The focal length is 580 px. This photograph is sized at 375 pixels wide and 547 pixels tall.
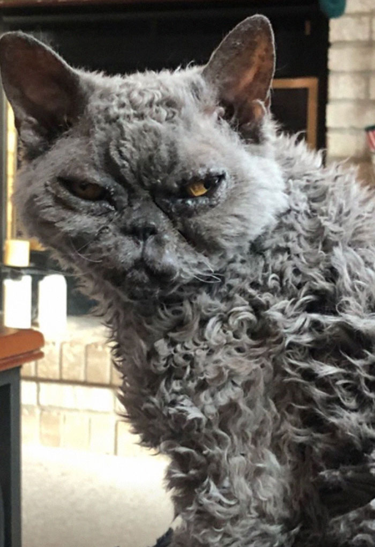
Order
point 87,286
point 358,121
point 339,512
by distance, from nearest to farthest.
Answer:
point 339,512 → point 87,286 → point 358,121

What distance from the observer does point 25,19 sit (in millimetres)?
2080

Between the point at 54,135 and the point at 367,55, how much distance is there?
1566mm

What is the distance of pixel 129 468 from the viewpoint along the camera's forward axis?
1.74 meters

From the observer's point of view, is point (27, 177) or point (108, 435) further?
point (108, 435)

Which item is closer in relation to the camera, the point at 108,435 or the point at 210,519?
the point at 210,519

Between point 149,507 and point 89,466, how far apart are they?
34 cm

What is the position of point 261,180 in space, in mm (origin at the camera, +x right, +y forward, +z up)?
(59, 460, 74)

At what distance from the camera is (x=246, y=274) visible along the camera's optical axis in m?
0.47

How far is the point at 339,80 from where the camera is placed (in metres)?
1.81

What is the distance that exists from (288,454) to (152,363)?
0.42 ft

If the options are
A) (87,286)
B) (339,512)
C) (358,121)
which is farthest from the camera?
(358,121)

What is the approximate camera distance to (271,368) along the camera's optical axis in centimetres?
44

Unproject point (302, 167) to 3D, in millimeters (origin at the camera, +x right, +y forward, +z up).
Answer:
(102, 506, 93)

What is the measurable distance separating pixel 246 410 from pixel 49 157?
0.85ft

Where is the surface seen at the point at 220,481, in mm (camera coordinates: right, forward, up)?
(26, 442, -160)

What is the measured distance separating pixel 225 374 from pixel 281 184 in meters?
0.16

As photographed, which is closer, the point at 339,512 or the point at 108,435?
the point at 339,512

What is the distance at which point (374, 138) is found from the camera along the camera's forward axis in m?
1.69

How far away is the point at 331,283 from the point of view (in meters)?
0.45

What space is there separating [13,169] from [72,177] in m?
1.74

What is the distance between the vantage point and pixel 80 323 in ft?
6.87

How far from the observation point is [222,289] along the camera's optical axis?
467 mm
